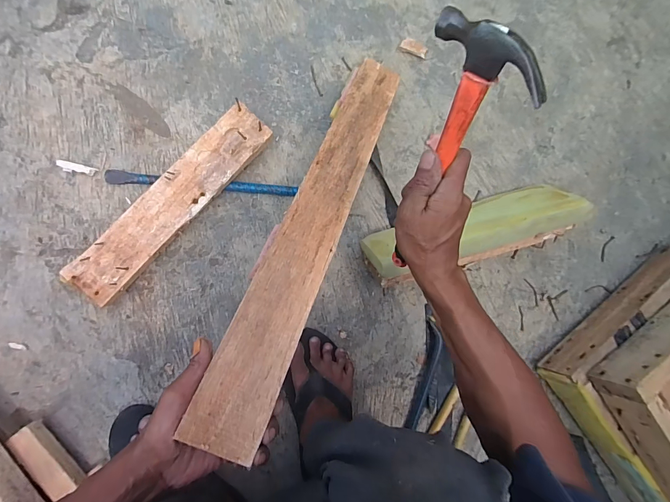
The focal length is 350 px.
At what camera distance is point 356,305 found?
64.2 cm

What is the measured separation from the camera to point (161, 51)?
0.614m

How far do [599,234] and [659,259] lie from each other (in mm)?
112

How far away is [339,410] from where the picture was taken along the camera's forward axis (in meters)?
0.571

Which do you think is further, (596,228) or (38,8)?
(596,228)

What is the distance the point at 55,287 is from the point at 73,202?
0.143 meters

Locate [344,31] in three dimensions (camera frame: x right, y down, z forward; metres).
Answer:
(0.017, -0.419, 0.666)

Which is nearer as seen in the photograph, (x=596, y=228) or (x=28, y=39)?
(x=28, y=39)

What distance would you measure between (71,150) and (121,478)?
1.723 feet

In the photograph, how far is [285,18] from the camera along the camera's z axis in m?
0.650

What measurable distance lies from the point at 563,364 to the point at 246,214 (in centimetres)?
61.1

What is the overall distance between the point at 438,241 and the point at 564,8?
2.434ft

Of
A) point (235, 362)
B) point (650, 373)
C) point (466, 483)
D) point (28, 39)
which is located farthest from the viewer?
point (28, 39)

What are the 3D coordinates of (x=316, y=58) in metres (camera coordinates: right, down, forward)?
(-0.035, -0.361, 0.655)

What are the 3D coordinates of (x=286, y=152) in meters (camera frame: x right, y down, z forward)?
(-0.089, -0.181, 0.641)

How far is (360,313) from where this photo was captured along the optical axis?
64.2 centimetres

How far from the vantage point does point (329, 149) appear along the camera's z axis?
51.9cm

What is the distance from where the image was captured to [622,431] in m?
0.578

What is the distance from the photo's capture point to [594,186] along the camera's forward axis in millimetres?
733

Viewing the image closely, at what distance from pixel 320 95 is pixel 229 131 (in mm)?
190

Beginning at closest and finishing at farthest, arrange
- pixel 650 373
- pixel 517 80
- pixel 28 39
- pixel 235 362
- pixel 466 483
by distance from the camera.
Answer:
pixel 466 483
pixel 235 362
pixel 650 373
pixel 28 39
pixel 517 80

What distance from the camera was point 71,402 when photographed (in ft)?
1.825

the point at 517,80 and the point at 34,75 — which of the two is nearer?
the point at 34,75
